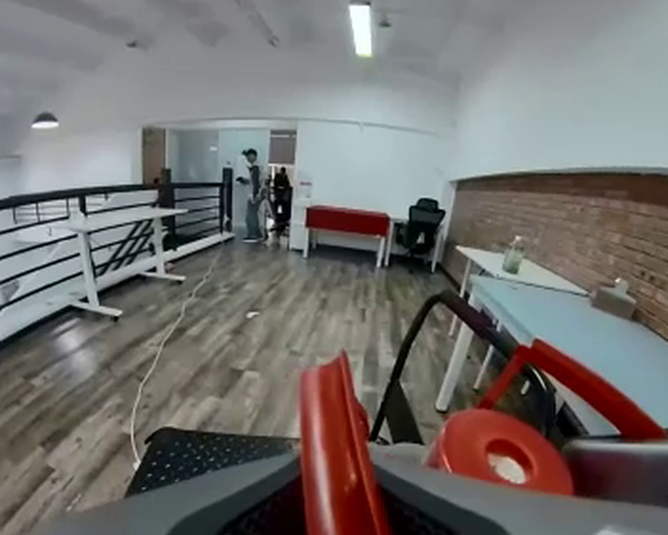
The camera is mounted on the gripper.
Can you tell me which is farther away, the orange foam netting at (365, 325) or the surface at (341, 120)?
not in view
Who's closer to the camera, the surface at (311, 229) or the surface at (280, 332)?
surface at (280, 332)
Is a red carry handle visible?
yep
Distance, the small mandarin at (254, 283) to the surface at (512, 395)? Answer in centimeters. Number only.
not found
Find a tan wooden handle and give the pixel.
no tan wooden handle in this image
